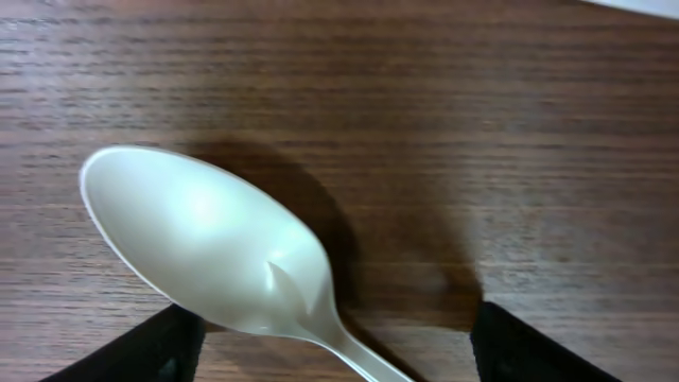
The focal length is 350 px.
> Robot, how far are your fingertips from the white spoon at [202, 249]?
Roughly 4.0 cm.
